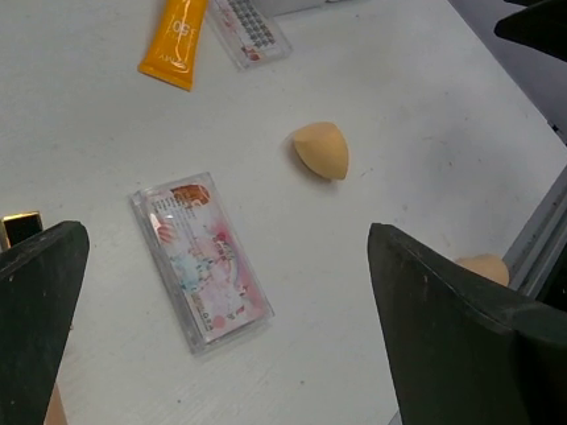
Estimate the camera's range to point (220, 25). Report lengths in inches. Somewhere near 18.4 inches.
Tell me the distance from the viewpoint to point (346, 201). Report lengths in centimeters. Depth: 46.7 centimeters.
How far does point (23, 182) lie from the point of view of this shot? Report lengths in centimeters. 32.5 centimeters from the camera.
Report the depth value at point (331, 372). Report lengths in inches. 15.5 inches, roughly.
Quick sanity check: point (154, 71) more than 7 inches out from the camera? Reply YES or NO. YES
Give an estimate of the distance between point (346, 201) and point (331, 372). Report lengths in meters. Approximately 0.149 meters.
